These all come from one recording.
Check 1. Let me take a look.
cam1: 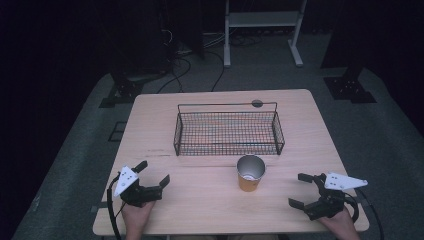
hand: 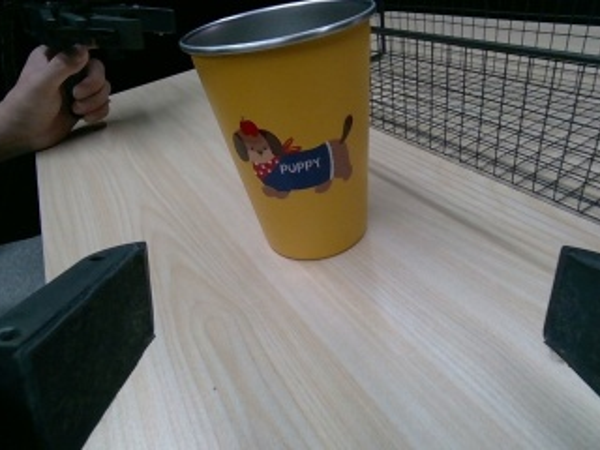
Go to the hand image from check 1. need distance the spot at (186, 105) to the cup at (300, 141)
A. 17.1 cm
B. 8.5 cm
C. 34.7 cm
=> C
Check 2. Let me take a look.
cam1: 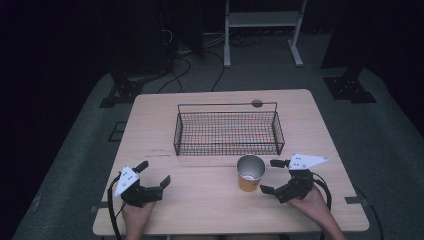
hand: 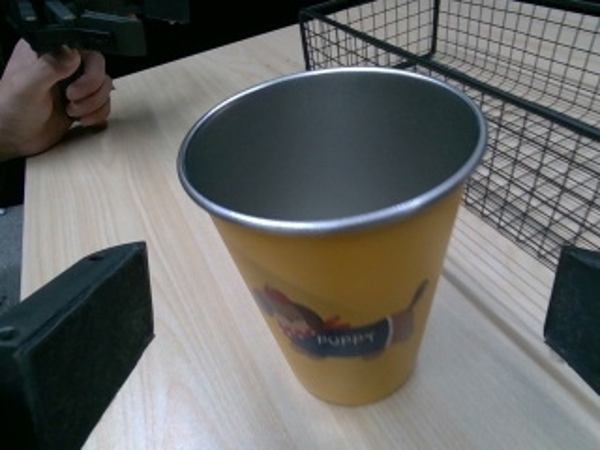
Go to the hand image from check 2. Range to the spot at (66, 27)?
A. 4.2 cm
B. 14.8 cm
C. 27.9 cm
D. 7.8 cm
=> C
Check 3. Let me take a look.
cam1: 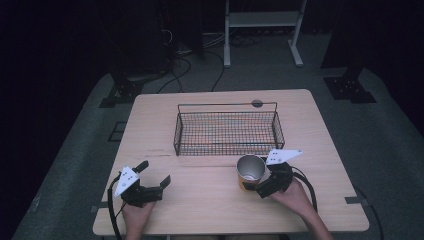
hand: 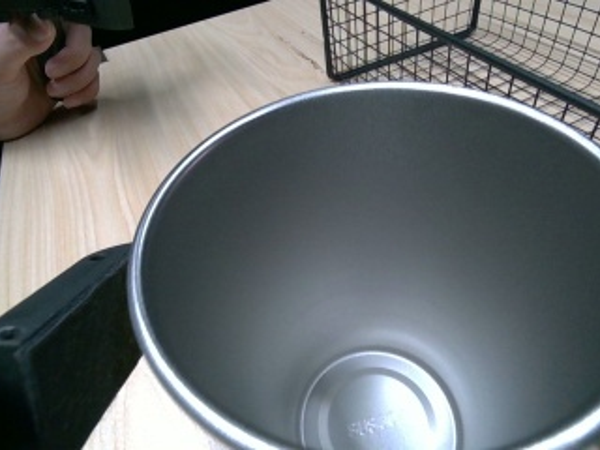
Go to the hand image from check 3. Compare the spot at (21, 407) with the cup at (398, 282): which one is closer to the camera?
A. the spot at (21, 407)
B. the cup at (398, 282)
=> A
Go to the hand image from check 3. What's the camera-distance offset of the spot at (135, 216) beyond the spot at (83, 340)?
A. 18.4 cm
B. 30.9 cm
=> A
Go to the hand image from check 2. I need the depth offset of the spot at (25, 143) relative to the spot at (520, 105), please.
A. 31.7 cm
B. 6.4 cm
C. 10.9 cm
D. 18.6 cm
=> D
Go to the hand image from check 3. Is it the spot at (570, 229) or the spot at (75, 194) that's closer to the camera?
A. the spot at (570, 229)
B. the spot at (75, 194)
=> A
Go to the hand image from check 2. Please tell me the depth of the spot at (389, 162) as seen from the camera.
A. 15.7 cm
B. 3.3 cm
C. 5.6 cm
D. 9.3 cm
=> A
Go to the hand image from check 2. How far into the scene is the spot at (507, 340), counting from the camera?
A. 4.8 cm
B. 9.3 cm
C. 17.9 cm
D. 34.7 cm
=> C
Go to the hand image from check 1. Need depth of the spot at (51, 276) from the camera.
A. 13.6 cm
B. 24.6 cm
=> B
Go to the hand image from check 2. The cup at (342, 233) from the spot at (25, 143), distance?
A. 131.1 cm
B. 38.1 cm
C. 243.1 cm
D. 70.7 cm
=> B
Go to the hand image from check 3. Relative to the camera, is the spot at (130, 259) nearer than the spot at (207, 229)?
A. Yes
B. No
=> A
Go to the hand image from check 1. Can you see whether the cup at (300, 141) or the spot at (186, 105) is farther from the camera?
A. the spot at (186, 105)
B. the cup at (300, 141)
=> A
